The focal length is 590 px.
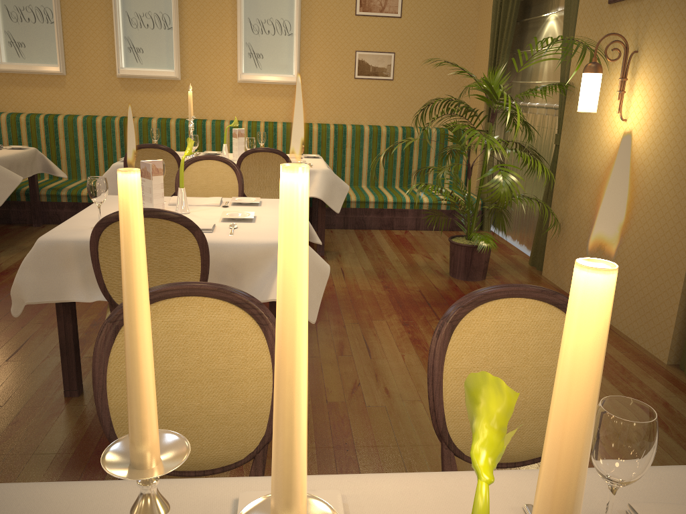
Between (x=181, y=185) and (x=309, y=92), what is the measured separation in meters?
3.87

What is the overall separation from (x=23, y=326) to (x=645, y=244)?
367 centimetres

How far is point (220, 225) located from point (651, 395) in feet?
7.44

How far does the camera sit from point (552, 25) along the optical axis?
5253 mm

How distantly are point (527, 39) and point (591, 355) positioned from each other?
6191mm

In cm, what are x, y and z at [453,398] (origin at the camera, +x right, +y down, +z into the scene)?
(27, 34, 142)

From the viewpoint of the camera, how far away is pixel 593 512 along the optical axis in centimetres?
95

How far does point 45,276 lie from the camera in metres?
2.46

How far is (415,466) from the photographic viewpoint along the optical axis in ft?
7.56

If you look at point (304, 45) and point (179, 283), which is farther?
point (304, 45)

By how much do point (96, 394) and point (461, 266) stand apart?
361 centimetres

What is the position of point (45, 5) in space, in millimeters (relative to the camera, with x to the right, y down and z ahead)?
(-3064, -2601, 6127)

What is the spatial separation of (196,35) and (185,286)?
5617 millimetres

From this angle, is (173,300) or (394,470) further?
(394,470)

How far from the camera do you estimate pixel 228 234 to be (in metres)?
2.64

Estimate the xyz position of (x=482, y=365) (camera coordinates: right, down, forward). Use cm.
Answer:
(33, 26, 142)

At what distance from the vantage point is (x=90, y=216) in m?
2.88

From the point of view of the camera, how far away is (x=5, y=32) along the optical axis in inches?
243

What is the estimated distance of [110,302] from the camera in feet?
7.56

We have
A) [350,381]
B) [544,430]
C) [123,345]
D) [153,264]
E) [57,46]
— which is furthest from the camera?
[57,46]

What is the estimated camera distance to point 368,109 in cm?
667

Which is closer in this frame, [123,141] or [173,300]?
[173,300]

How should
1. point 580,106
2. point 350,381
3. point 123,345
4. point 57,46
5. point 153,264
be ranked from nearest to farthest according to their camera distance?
point 123,345
point 153,264
point 350,381
point 580,106
point 57,46
